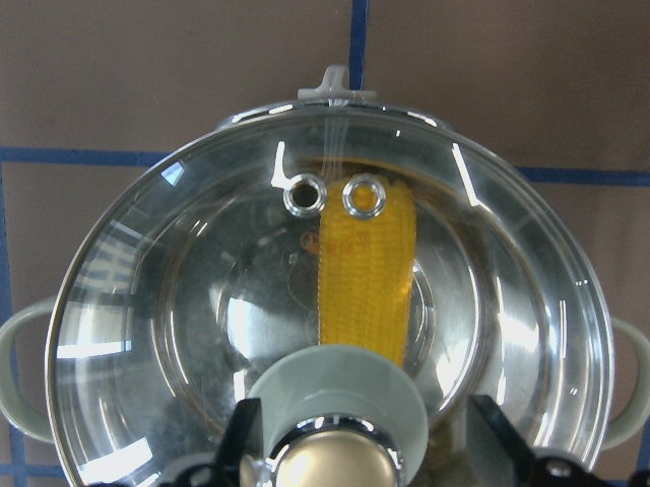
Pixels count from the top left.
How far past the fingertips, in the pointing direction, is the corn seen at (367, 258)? The fingertips would draw level with the corn seen at (367, 258) after a forward move of 7.9cm.
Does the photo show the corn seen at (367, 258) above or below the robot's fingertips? In the photo, the corn seen at (367, 258) is above the robot's fingertips.
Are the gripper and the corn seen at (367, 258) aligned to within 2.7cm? No
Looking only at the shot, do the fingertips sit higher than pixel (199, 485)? Yes.
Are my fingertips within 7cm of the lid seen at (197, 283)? No
